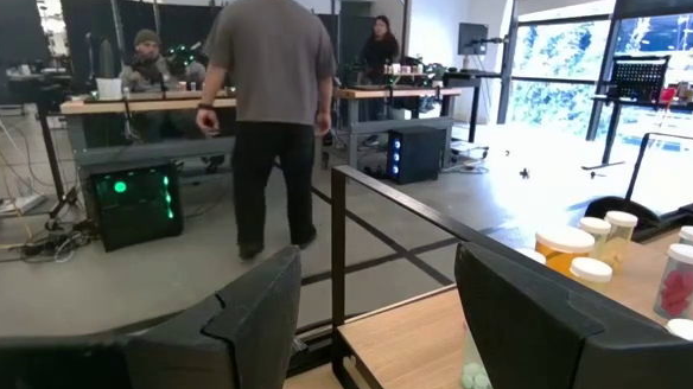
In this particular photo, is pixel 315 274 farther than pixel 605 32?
No

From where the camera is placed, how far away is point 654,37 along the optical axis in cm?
356.0

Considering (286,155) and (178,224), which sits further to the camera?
(178,224)

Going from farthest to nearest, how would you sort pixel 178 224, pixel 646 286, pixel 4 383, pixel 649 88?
1. pixel 649 88
2. pixel 178 224
3. pixel 646 286
4. pixel 4 383

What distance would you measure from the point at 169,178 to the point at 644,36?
170.31 inches

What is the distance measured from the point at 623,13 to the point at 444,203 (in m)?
2.789

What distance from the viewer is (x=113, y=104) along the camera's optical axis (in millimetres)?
2078

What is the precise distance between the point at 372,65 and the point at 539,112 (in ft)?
7.781

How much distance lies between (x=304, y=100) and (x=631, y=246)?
147.1cm

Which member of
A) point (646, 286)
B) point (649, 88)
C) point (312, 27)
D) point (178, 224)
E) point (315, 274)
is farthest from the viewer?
point (649, 88)

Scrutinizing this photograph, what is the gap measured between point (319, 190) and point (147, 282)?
64.68 inches

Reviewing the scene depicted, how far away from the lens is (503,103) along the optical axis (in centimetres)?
468.7

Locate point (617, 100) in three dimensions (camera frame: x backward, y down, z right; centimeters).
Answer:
(-348.8, -85.8, 246.3)

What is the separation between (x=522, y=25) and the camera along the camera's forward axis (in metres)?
4.386

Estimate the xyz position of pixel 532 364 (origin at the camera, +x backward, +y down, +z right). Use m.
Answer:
(-0.070, 0.031, 0.034)

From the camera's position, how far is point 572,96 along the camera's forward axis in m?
4.127

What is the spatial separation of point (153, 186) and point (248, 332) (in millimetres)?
2527

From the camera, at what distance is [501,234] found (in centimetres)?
237.9

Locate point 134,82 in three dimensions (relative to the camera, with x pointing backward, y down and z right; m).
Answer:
(-2.357, -0.698, -1.319)

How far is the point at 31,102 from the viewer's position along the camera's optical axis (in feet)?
7.160

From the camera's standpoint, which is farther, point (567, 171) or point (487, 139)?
point (487, 139)

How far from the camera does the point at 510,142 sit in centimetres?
424.9

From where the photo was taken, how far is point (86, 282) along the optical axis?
6.236 ft
